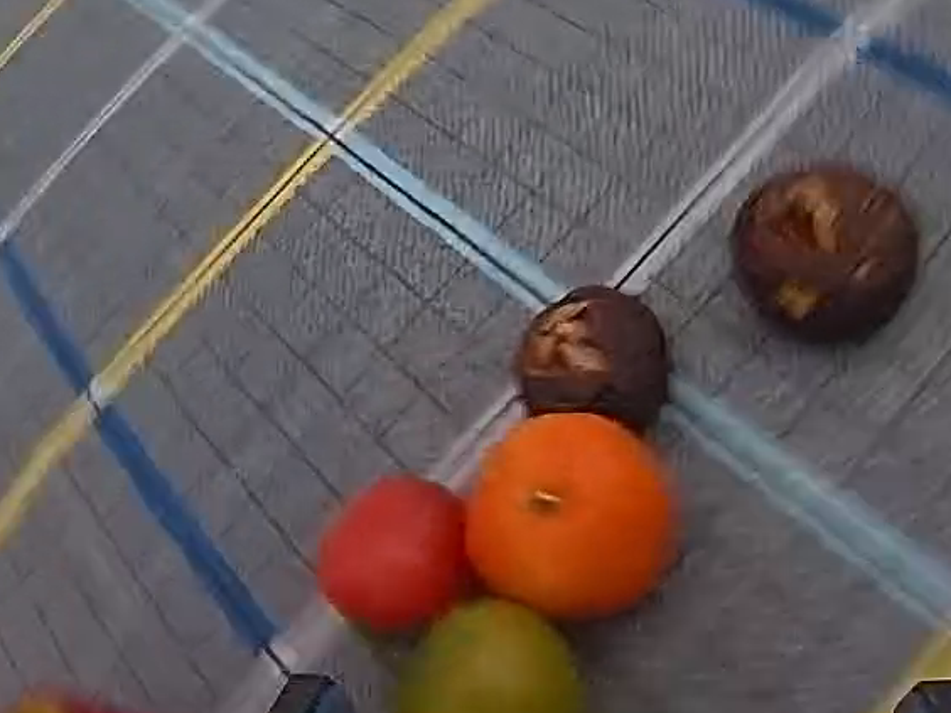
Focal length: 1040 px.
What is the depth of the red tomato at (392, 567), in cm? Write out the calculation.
Real size ≈ 3.1 cm
Edges: (383, 479), (399, 632)
Apparent size = √((399 − 383)² + (632 − 479)²) = 154 px
Depth = focal length × real size ÷ apparent size = 1040 × 3.1 ÷ 154 = 20.9 cm
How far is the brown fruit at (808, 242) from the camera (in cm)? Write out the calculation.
Real size ≈ 3.9 cm
Edges: (744, 204), (905, 299)
Apparent size = √((905 − 744)² + (299 − 204)²) = 187 px
Depth = focal length × real size ÷ apparent size = 1040 × 3.9 ÷ 187 = 21.7 cm
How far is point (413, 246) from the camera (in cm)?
26.1
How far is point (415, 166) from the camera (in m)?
0.273
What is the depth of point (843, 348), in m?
0.217
